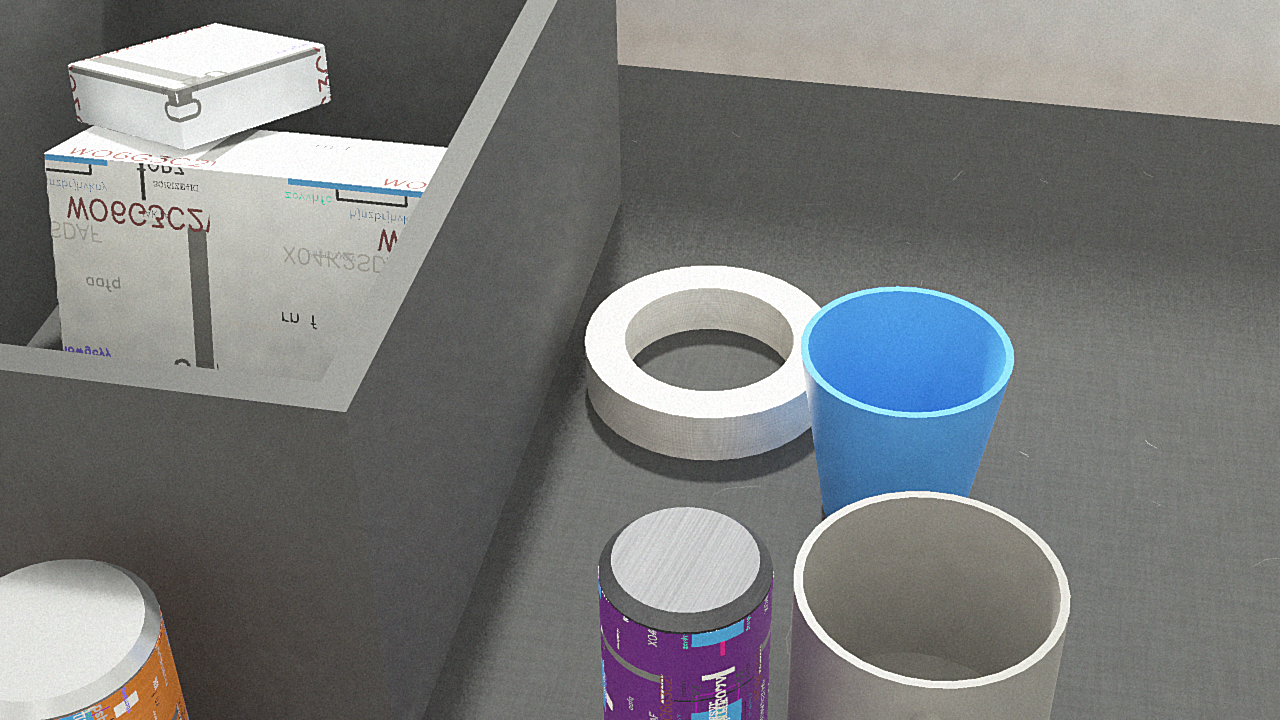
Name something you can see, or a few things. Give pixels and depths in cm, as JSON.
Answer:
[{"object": "cup", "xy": [901, 373], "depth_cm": 75.6}]

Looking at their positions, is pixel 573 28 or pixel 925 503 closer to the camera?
pixel 925 503

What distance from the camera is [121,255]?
0.788m

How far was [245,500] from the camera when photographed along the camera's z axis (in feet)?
1.898

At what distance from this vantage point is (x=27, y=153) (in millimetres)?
829

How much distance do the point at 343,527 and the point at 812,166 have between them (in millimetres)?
457

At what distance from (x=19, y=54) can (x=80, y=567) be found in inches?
13.26

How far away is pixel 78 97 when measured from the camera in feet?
2.685

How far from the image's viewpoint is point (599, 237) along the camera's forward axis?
896 millimetres

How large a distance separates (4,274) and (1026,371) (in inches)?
18.38

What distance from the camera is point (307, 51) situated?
2.685ft

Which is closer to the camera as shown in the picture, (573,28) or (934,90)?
(573,28)

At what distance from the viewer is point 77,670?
530 mm

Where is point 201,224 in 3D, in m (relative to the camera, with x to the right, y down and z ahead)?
(-0.188, -0.058, 0.775)

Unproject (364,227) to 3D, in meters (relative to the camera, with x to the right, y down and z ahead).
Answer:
(-0.116, -0.056, 0.760)

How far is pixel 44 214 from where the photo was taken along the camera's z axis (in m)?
0.850

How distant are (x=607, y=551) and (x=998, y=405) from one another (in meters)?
0.214

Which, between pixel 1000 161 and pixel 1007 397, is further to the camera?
pixel 1000 161
